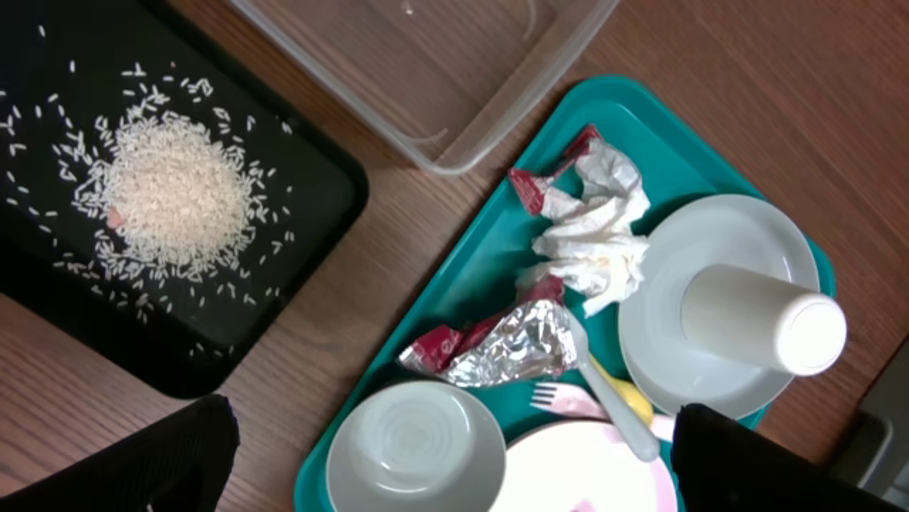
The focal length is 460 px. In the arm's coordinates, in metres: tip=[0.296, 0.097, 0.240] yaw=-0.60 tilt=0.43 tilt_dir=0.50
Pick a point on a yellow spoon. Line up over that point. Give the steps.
Yellow spoon: pixel (627, 390)
Where the gripper would land: (385, 276)
Offset right in the image ≈ 0.186 m
Offset up in the image ≈ -0.089 m
Image right, in the arm's axes = (cos(yaw), sin(yaw)) = (cos(-0.60), sin(-0.60)) = (0.825, -0.565)
Image up, in the arm's axes = (-sin(yaw), cos(yaw)) = (0.565, 0.825)
Move = offset right * image right + offset up * image up = 0.186 * (0.825, -0.565) + (-0.089) * (0.565, 0.825) = (0.103, -0.179) m
New position = tip + move = (0.296, 0.097) + (0.103, -0.179) = (0.399, -0.082) m
Distance to move = sqrt(0.103^2 + (-0.179)^2) = 0.207 m
Lined up before moving (within 0.02 m)? 0.207 >= 0.02, so no
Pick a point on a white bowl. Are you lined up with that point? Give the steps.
White bowl: pixel (418, 443)
Where the gripper would land: (385, 276)
Offset right in the image ≈ 0.024 m
Offset up in the image ≈ -0.127 m
Image right, in the arm's axes = (cos(yaw), sin(yaw)) = (cos(-0.60), sin(-0.60)) = (0.825, -0.565)
Image up, in the arm's axes = (-sin(yaw), cos(yaw)) = (0.565, 0.825)
Move = offset right * image right + offset up * image up = 0.024 * (0.825, -0.565) + (-0.127) * (0.565, 0.825) = (-0.052, -0.118) m
New position = tip + move = (0.296, 0.097) + (-0.052, -0.118) = (0.244, -0.021) m
Distance to move = sqrt((-0.052)^2 + (-0.118)^2) = 0.129 m
Lined up (within 0.02 m)? 0.129 >= 0.02, so no
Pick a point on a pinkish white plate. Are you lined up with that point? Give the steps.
Pinkish white plate: pixel (575, 471)
Where the gripper would land: (385, 276)
Offset right in the image ≈ 0.151 m
Offset up in the image ≈ -0.159 m
Image right, in the arm's axes = (cos(yaw), sin(yaw)) = (cos(-0.60), sin(-0.60)) = (0.825, -0.565)
Image up, in the arm's axes = (-sin(yaw), cos(yaw)) = (0.565, 0.825)
Move = offset right * image right + offset up * image up = 0.151 * (0.825, -0.565) + (-0.159) * (0.565, 0.825) = (0.035, -0.216) m
New position = tip + move = (0.296, 0.097) + (0.035, -0.216) = (0.331, -0.119) m
Distance to move = sqrt(0.035^2 + (-0.216)^2) = 0.219 m
Lined up (within 0.02 m)? 0.219 >= 0.02, so no
